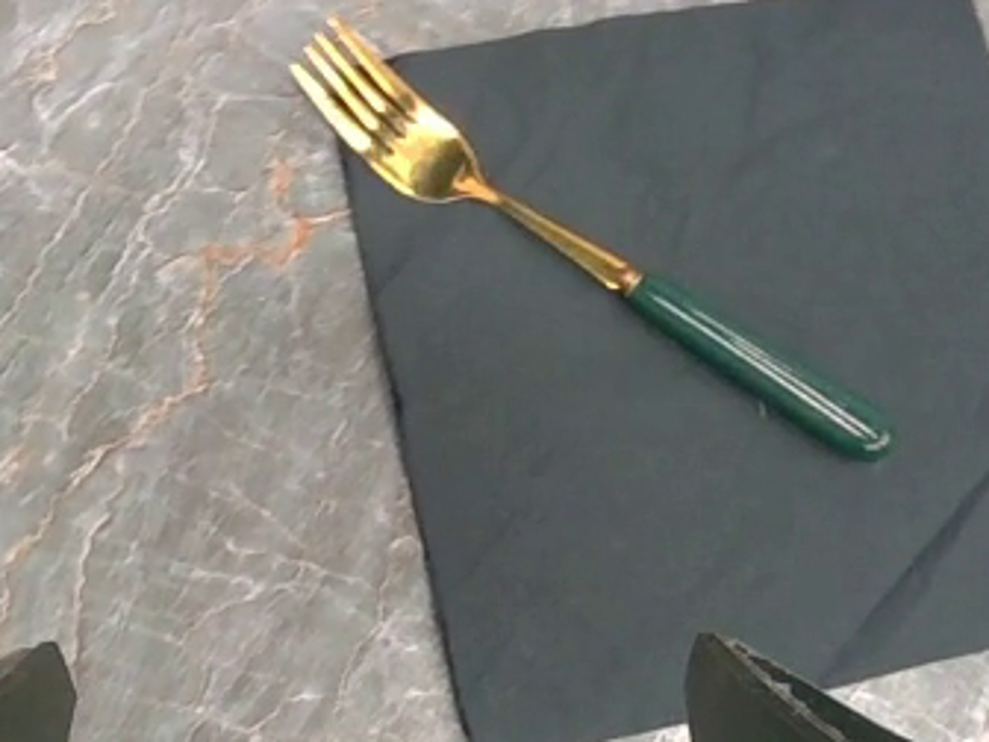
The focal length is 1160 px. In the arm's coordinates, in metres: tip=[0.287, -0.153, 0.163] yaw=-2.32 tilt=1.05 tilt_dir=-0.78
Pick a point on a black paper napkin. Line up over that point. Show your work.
Black paper napkin: pixel (805, 157)
Spot straight below the gripper: (347, 701)
Gap right in the picture ≈ 0.131 m
Gap up in the picture ≈ 0.156 m
Picture right, in the arm's axes = (cos(yaw), sin(yaw)) = (cos(-2.32), sin(-2.32)) = (-0.681, -0.732)
Picture up, in the arm's axes = (-sin(yaw), cos(yaw)) = (0.732, -0.681)
Move = gap right × picture right + gap up × picture up = 0.131 × (-0.681, -0.732) + 0.156 × (0.732, -0.681) = (0.025, -0.202) m
New position = tip + move = (0.287, -0.153) + (0.025, -0.202) = (0.312, -0.355) m
Length of the move = √(0.025² + (-0.202)²) = 0.204 m
Already lined up (within 0.02 m)? 0.204 ≥ 0.02, so no
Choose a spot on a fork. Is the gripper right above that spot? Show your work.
Fork: pixel (375, 110)
Spot straight below the gripper: (347, 701)
Gap right in the picture ≈ 0.007 m
Gap up in the picture ≈ 0.162 m
Picture right, in the arm's axes = (cos(yaw), sin(yaw)) = (cos(-2.32), sin(-2.32)) = (-0.681, -0.732)
Picture up, in the arm's axes = (-sin(yaw), cos(yaw)) = (0.732, -0.681)
Move = gap right × picture right + gap up × picture up = 0.007 × (-0.681, -0.732) + 0.162 × (0.732, -0.681) = (0.114, -0.115) m
New position = tip + move = (0.287, -0.153) + (0.114, -0.115) = (0.401, -0.268) m
Length of the move = √(0.114² + (-0.115)²) = 0.162 m
Lined up (within 0.02 m)? 0.162 ≥ 0.02, so no
